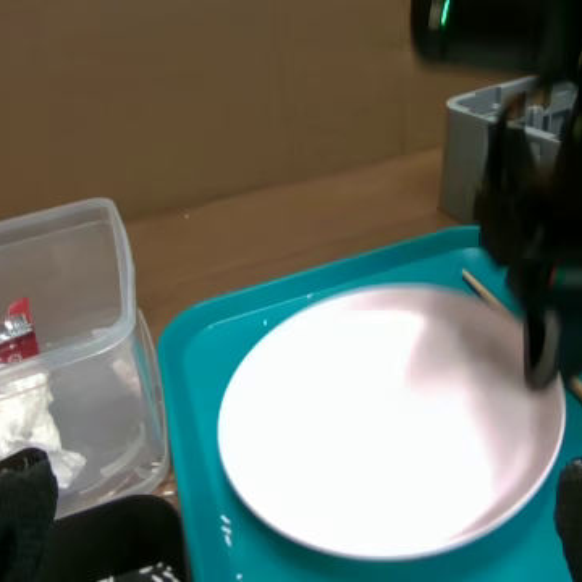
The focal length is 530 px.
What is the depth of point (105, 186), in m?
0.569
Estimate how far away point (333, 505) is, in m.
0.265
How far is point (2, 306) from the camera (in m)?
0.384
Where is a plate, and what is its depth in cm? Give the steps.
Location: (392, 435)
Endpoints: (219, 422), (563, 422)
Apparent span = 563 - 219 = 344 px
Physical span ≈ 18.4 cm
Depth = focal length × physical span / apparent span = 530 × 18.4 / 344 = 28.3 cm
